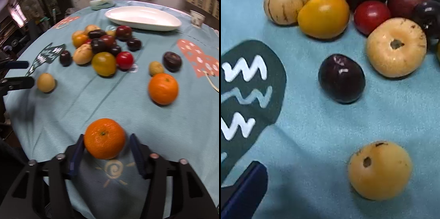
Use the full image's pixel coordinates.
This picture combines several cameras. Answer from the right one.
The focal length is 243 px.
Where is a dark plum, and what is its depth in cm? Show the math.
Location: (342, 77)
Edges: (321, 64), (362, 93)
Span in pixels = sqrt((362 - 321)**2 + (93 - 64)**2) = 50 px
True span ~ 3.5 cm
Depth = focal length * true span / span in pixels = 243 * 3.5 / 50 = 17.0 cm
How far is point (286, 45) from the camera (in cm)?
19.2
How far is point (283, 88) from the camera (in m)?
0.175
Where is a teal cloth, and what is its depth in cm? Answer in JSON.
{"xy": [403, 112], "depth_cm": 17.9}
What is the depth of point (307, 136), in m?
0.163
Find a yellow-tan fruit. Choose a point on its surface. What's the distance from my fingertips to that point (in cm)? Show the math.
Where the fingertips would meet: at (362, 157), depth ~ 13.1 cm
Yellow-tan fruit: at (379, 171), depth ~ 13.5 cm
Forward = object depth - fingertip depth = 13.5 - 13.1 = 0.4 cm
Right of the fingertips ~ 0.9 cm
Down from the fingertips ~ 1.0 cm
Straight-line distance = sqrt(forward**2 + right**2 + down**2) = sqrt(0.4**2 + 0.9**2 + 1.0**2) = 1.4 cm
